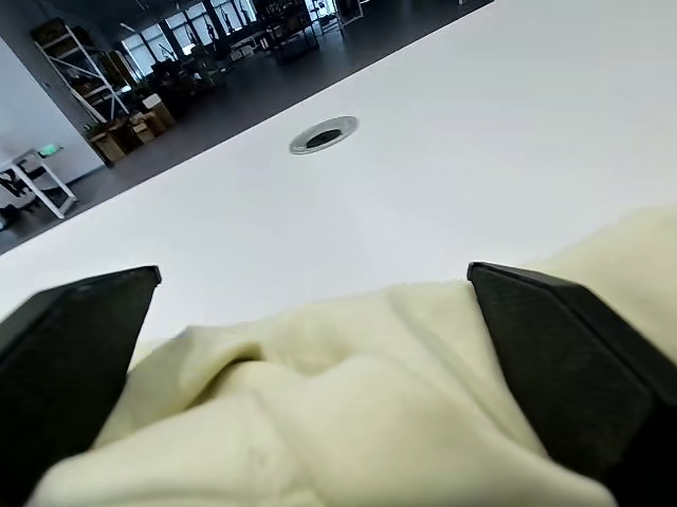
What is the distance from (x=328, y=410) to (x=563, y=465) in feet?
0.144

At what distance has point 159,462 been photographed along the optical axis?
0.209 feet

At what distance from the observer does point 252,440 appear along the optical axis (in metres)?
0.066

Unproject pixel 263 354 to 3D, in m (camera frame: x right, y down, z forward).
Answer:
(-0.020, 0.024, 0.090)

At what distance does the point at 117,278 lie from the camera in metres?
0.075

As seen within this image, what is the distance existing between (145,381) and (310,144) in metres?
0.234

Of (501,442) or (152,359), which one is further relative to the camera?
(152,359)

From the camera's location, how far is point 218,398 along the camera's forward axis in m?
0.078

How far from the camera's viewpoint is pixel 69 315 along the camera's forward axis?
0.198 feet

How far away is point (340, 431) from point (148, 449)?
0.039m

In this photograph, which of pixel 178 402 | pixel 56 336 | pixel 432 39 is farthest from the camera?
pixel 432 39

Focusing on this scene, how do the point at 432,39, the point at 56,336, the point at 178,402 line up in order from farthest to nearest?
the point at 432,39, the point at 178,402, the point at 56,336

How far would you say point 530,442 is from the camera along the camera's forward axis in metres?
0.063

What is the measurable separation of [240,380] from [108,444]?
0.029m

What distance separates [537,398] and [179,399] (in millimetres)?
81

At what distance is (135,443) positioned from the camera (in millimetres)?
67

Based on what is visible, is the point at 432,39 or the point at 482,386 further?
the point at 432,39

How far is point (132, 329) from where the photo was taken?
0.256 feet

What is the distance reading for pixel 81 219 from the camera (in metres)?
0.357

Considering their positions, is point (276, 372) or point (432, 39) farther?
point (432, 39)

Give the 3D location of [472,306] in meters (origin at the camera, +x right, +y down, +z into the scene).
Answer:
(0.038, 0.011, 0.089)

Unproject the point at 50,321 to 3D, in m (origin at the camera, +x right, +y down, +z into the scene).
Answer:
(-0.051, 0.010, 0.057)
